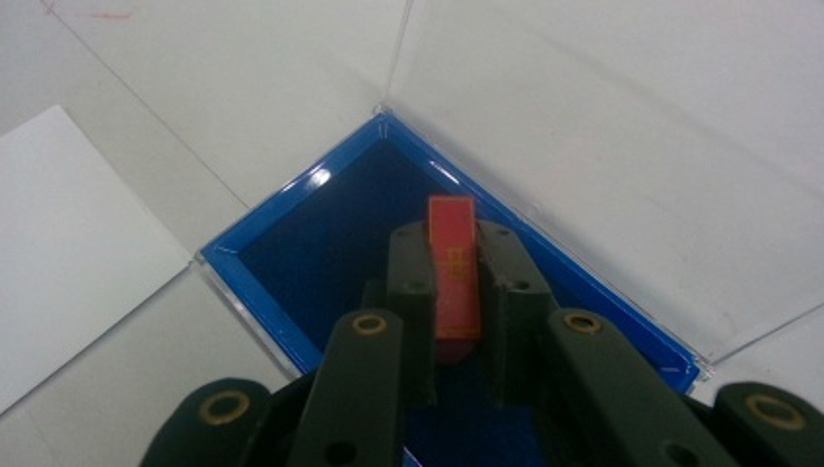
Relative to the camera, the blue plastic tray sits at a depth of 0.135 metres.
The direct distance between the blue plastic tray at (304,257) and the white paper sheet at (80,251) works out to 0.088 metres.
